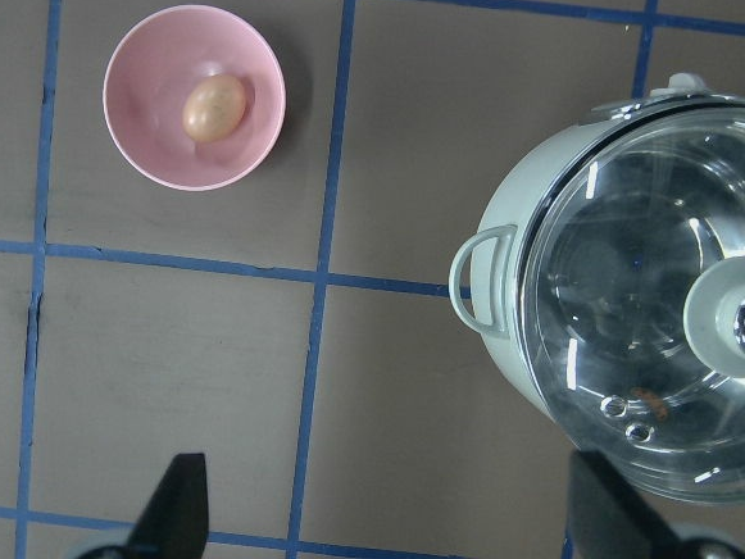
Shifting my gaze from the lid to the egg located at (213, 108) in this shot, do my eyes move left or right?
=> Left
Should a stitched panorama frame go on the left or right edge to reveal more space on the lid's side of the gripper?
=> Right
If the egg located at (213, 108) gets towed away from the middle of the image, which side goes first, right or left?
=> Left
